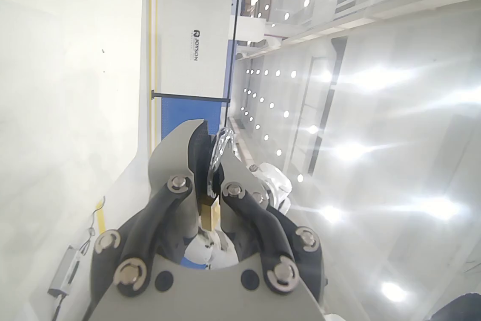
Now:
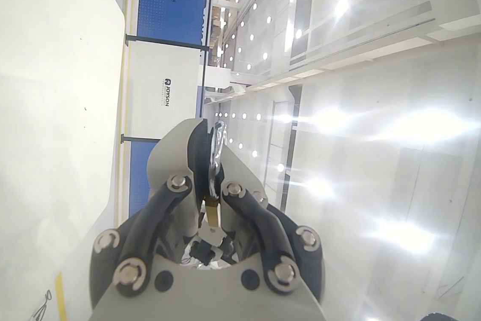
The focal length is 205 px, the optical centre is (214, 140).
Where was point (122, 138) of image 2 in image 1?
[153, 94]
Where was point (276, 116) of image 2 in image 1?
[313, 74]
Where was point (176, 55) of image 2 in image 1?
[205, 2]
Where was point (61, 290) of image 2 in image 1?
[103, 228]
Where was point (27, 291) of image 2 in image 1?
[58, 230]
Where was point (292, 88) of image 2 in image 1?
[335, 41]
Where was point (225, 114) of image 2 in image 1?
[257, 71]
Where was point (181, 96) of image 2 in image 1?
[211, 49]
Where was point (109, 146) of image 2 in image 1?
[134, 97]
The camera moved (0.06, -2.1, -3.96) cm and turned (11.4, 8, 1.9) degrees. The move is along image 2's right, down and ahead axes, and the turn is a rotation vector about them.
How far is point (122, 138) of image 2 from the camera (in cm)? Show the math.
Match in image 1: (153, 94)
Lens distortion: small
Without the rotation = (153, 94) rotated by (-11.4, -8, -1.9) degrees = (121, 137)
Shift in x = 121 - 122 = -1 px, too small to triangulate
Estimated depth ≈ 307.6 cm
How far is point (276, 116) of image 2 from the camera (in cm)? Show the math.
Match in image 1: (313, 74)
Lens distortion: small
Without the rotation = (313, 74) rotated by (-11.4, -8, -1.9) degrees = (275, 117)
Shift in x = 275 - 276 = -1 px, too small to triangulate
Estimated depth ≈ 786.0 cm
